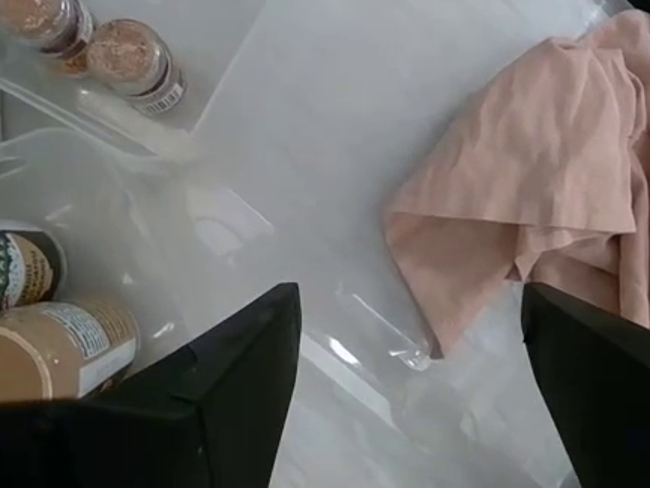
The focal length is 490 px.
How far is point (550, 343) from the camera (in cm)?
9.2
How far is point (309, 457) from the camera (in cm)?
31.1
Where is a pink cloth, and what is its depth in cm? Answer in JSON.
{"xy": [539, 200], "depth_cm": 27.7}
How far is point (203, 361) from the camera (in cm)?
6.9
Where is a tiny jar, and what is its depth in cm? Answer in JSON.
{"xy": [132, 65], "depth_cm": 24.7}
